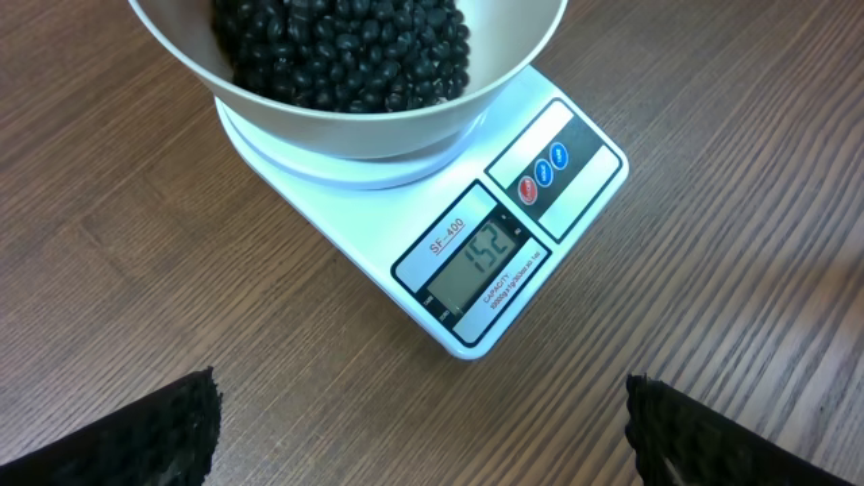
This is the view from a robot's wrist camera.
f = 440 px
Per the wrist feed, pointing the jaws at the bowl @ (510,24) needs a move up.
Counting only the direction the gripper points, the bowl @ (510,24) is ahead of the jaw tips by 159 millimeters.
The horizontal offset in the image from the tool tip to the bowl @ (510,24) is 37 millimeters right.
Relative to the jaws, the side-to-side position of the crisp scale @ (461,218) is 14 millimeters right.
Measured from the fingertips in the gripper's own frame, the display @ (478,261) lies 23 millimeters right, 33 millimeters down and 124 millimeters forward.
